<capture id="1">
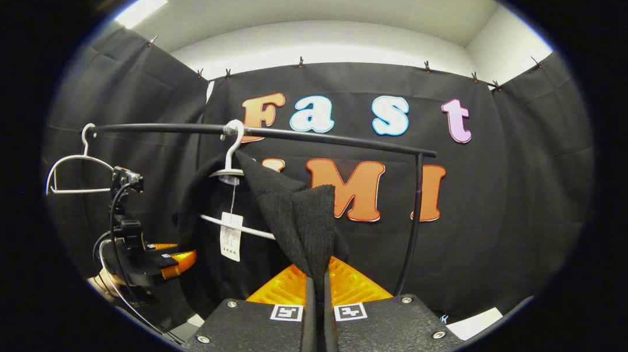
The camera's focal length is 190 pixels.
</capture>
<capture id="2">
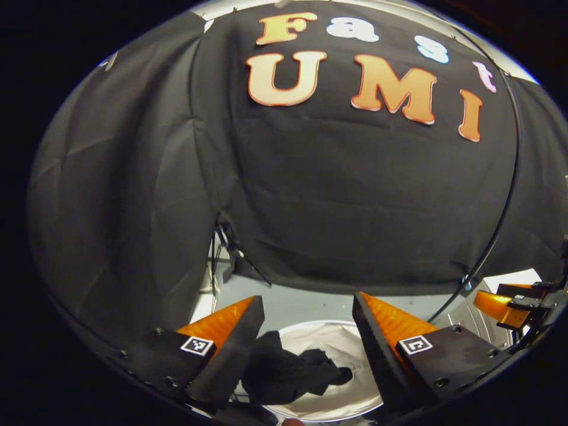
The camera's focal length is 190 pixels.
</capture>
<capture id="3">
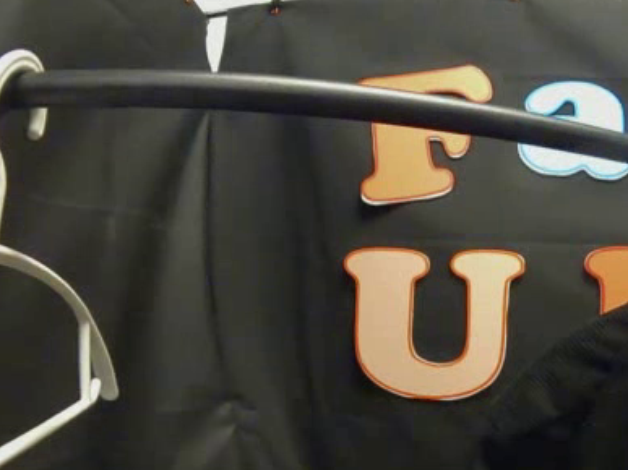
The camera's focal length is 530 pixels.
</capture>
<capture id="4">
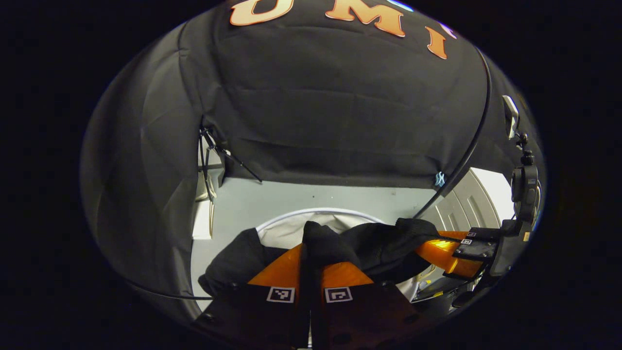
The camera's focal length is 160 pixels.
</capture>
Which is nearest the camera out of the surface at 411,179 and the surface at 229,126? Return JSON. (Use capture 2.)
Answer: {"value": "surface at 411,179"}
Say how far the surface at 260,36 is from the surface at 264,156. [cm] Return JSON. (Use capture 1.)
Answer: {"value_cm": 141.0}
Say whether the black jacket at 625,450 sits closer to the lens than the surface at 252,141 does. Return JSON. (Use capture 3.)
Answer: {"value": true}
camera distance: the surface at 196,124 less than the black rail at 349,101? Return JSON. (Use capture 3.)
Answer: {"value": false}
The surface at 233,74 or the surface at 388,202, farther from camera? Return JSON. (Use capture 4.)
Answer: {"value": "surface at 388,202"}
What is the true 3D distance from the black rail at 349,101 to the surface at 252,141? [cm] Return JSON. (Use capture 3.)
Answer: {"value_cm": 104.9}
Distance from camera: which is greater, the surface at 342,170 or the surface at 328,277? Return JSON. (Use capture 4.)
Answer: {"value": "surface at 342,170"}
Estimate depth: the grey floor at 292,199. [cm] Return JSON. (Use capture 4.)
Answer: {"value_cm": 84.4}
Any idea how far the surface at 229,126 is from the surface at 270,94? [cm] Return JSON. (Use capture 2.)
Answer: {"value_cm": 25.8}
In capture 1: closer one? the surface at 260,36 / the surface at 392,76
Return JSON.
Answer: {"value": "surface at 392,76"}
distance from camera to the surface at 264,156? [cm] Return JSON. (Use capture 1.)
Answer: {"value_cm": 103.5}
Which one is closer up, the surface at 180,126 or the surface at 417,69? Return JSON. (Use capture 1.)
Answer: {"value": "surface at 180,126"}
